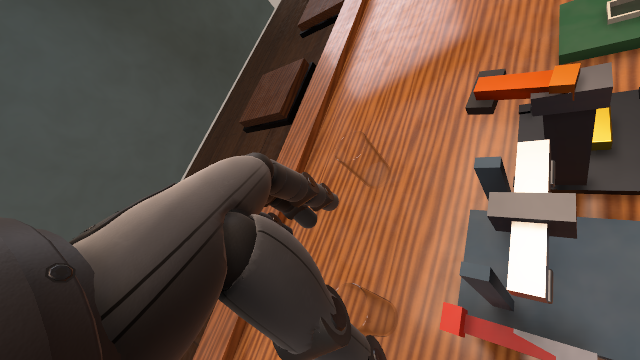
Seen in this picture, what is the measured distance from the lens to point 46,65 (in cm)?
290.1

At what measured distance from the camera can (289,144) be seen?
0.825 meters

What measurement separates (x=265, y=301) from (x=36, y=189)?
13.257ft

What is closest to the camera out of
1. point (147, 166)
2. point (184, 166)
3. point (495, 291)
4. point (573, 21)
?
point (495, 291)

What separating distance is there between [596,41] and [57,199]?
4.182 m

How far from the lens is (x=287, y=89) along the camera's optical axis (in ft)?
5.553

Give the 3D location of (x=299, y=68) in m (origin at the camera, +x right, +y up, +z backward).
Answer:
(-0.131, 0.710, -1.737)

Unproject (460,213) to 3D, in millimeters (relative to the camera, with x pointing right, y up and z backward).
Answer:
(238, -57, -462)

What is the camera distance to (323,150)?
30.00 inches

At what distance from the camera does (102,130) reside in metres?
3.256

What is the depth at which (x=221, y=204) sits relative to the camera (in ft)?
0.280

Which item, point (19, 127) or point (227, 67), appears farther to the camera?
point (227, 67)

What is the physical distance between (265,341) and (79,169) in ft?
12.034

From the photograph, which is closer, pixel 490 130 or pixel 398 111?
pixel 490 130

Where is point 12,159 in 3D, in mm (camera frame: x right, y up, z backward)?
(-3072, 205, -2725)

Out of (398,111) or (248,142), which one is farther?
(248,142)

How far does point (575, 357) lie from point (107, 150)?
13.668 feet

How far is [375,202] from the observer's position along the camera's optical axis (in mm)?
576

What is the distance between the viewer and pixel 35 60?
2.841 meters

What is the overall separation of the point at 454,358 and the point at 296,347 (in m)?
0.392

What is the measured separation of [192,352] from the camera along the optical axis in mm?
2091

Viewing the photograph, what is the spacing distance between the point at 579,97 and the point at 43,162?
162.24 inches

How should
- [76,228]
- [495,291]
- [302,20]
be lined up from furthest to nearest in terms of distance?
[76,228]
[302,20]
[495,291]
